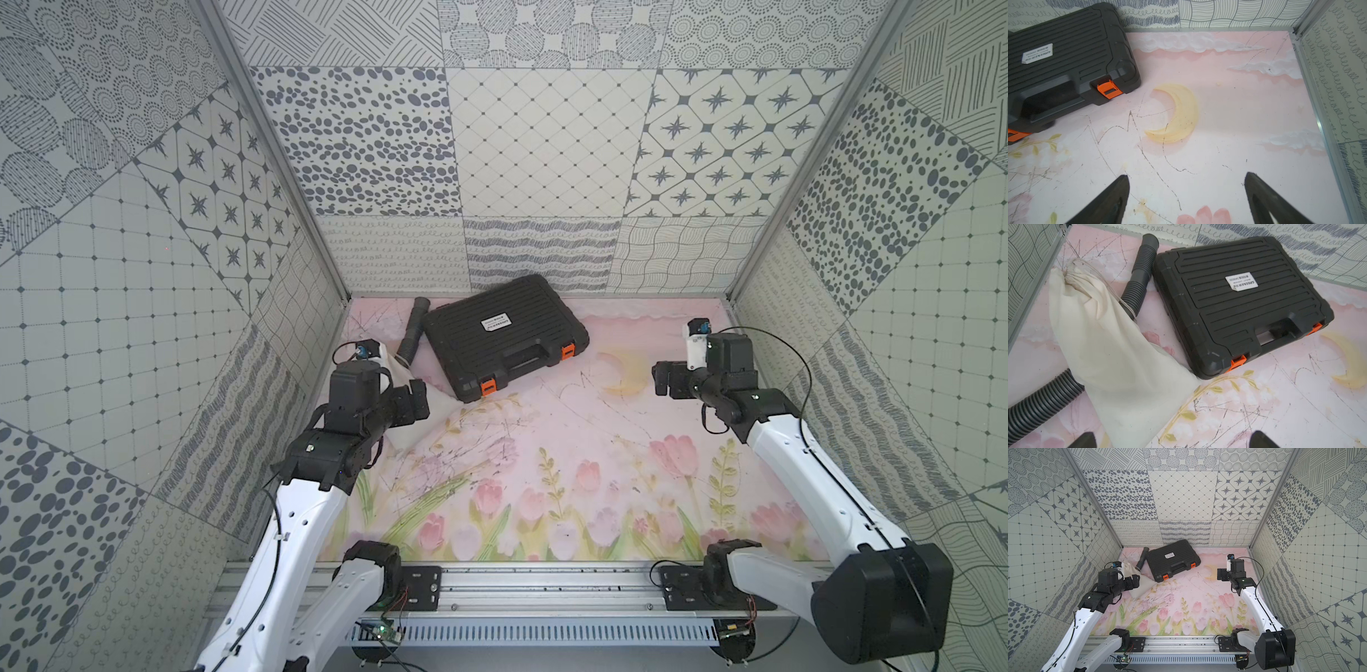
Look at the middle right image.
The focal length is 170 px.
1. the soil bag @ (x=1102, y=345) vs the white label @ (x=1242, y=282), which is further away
The white label.
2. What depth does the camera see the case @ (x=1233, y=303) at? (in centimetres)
36.0 centimetres.
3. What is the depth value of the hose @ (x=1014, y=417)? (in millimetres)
211 millimetres.
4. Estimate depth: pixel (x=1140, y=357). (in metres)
0.245 metres.
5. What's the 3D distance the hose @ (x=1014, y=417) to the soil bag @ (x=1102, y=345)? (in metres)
0.161 metres.
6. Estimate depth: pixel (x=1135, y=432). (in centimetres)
22.9 centimetres.
